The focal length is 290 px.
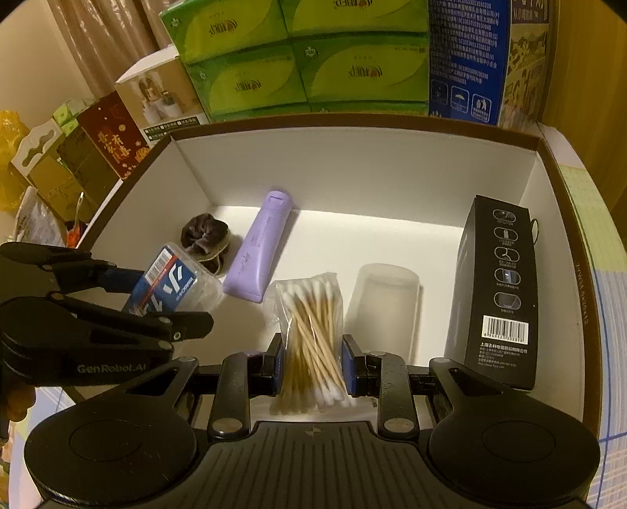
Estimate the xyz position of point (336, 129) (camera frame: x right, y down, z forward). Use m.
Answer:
(0.018, -0.108, 0.206)

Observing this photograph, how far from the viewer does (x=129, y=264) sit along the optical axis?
234 millimetres

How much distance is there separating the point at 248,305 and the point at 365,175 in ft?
0.506

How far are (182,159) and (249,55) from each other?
0.439 ft

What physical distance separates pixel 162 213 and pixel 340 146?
185 mm

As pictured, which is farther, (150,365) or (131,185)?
(131,185)

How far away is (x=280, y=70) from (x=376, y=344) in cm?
27.9

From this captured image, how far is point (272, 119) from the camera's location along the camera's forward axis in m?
0.215

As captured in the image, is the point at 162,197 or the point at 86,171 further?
the point at 86,171

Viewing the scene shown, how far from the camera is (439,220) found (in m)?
0.255

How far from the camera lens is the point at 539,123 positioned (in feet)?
1.071

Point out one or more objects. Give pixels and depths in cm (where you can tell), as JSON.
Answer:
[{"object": "tall blue carton", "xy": [466, 58], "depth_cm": 19.9}, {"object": "black carton", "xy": [498, 289], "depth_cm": 13.9}, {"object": "frosted clear container", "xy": [382, 309]}]

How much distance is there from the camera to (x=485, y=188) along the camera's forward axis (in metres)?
0.203

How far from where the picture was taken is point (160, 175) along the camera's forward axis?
0.835 feet

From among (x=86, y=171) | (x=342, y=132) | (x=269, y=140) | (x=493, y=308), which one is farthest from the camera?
(x=86, y=171)

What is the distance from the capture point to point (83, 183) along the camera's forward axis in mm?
780

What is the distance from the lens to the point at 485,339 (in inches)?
5.05

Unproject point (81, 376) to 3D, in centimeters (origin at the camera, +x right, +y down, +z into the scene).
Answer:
(-9.0, 4.1, 8.2)
